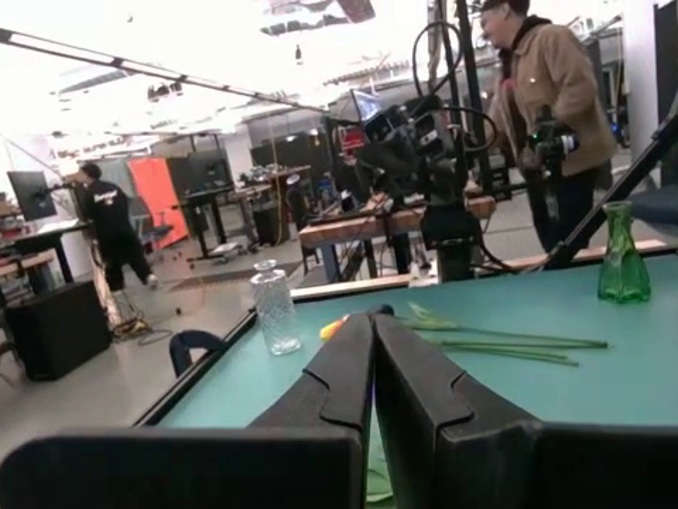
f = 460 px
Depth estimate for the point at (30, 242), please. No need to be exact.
3.6 meters
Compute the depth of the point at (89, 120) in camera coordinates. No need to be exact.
4.8 meters
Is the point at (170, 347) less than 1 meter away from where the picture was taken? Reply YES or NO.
YES
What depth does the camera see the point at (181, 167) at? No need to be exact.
5.2 meters
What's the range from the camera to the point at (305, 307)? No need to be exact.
0.8 meters
